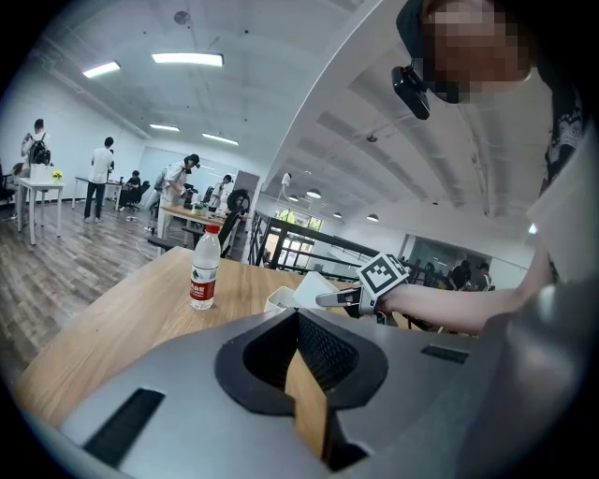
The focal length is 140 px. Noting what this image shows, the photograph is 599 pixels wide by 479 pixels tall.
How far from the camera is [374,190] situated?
4776mm

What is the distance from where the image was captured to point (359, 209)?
5.84 metres

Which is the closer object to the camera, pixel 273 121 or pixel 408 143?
pixel 408 143

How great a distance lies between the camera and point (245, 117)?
3069 mm

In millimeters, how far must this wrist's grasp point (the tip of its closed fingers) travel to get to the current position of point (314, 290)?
251

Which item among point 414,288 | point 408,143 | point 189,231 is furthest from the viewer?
point 408,143

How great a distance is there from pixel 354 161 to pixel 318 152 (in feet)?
3.61

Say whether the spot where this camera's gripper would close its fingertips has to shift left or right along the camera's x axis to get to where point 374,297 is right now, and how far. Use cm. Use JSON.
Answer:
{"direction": "right", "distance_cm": 13.1}

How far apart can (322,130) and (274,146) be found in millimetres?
1844

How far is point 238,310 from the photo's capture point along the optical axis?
361mm

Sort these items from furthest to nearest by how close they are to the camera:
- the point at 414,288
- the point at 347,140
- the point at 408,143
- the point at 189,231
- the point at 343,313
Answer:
the point at 347,140 > the point at 408,143 > the point at 189,231 > the point at 343,313 > the point at 414,288

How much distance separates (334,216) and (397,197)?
2.66 meters

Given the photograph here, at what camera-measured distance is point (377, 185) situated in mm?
4442

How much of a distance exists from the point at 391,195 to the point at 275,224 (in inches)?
208.99

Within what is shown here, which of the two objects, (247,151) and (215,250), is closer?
(215,250)

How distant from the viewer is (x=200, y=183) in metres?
4.12

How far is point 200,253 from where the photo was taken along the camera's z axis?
0.28 metres

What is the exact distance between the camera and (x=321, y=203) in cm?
605.3

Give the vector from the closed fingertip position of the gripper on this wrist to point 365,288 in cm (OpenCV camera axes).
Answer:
(12.0, 4.0, 13.4)

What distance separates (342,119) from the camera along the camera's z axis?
2462mm

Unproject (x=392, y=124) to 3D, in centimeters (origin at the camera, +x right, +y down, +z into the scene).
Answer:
(184.2, -221.7, 197.6)

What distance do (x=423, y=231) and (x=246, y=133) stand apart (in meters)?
6.82

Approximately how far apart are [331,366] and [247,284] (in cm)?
51.0

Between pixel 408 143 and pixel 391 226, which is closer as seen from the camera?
pixel 408 143

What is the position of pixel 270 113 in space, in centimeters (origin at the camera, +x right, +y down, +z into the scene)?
(-66.5, -318.4, 285.0)

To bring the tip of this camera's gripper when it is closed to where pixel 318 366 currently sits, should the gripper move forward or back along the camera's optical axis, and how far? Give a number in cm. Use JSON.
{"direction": "back", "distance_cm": 4.0}

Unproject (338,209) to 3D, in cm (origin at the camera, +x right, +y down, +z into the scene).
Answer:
(181.0, -133.4, 602.9)
